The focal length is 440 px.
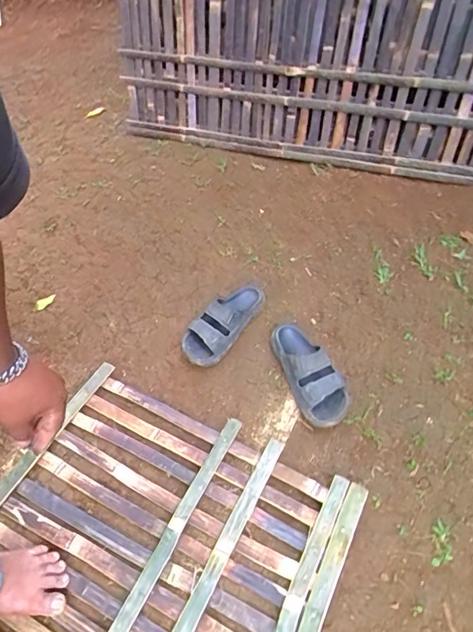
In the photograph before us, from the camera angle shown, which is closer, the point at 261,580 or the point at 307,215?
the point at 261,580

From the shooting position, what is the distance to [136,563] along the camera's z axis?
2.610 feet

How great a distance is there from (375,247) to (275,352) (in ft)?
1.73

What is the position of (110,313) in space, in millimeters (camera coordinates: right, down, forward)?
(-339, -6, 1195)

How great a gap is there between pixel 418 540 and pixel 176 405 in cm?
55.6

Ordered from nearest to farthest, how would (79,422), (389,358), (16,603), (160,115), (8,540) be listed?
(16,603), (8,540), (79,422), (389,358), (160,115)

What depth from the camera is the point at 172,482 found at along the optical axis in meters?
0.89

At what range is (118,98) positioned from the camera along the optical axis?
224.9 centimetres

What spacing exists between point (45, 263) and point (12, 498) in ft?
2.29

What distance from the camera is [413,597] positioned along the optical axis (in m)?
0.77

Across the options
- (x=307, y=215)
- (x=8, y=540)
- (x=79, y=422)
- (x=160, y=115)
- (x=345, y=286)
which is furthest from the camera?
(x=160, y=115)

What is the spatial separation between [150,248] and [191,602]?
951 mm

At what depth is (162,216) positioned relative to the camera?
1.47 metres

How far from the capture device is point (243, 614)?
746 mm

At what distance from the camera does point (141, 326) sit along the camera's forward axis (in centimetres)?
117.1

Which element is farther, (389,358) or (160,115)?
(160,115)

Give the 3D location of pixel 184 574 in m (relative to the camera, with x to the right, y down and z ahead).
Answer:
(-0.092, 0.457, 0.786)

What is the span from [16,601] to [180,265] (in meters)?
0.90

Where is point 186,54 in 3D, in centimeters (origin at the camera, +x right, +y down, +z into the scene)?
(-19.3, -101.7, 172.4)

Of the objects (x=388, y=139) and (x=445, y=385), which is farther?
(x=388, y=139)

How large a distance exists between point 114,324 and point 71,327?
114 millimetres

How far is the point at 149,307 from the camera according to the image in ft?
4.04

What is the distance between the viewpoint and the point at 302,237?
4.519ft
